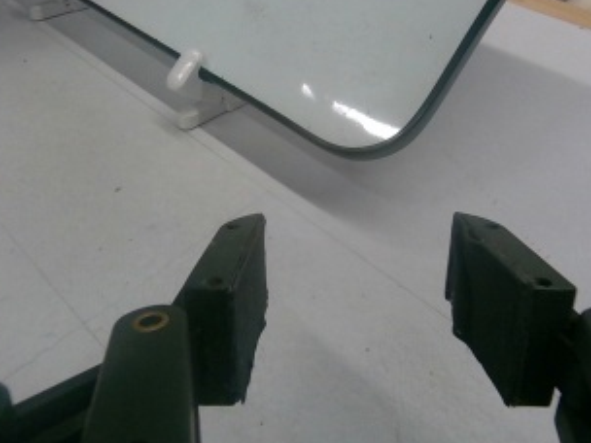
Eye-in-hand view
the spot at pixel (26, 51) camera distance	276 mm.
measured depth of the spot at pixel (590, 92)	261 mm.
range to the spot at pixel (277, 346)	152 mm.
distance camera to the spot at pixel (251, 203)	196 mm.
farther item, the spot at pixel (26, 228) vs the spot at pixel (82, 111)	The spot at pixel (82, 111).
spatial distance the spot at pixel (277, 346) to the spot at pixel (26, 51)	256 mm.
